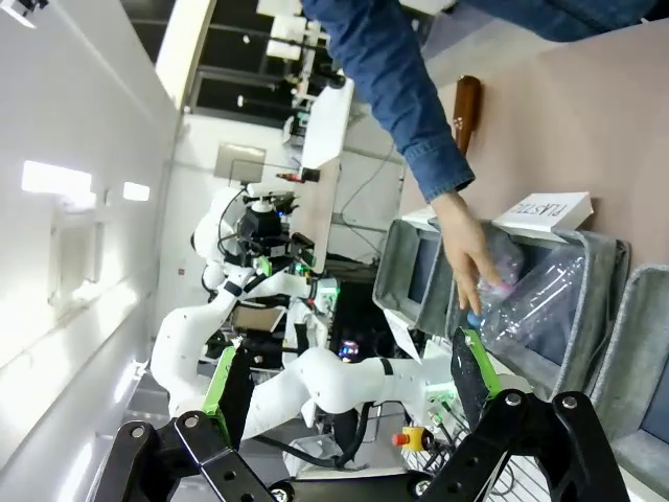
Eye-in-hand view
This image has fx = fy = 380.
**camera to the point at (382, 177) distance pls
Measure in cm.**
Roughly 204.2 cm

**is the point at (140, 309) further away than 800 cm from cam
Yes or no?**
No

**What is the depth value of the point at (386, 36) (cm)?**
Roughly 45.6 cm

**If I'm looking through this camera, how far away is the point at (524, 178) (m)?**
Roughly 0.574 m

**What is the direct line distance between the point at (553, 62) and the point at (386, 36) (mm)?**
Roughly 300 mm

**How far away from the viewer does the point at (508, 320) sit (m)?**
Roughly 0.526 m

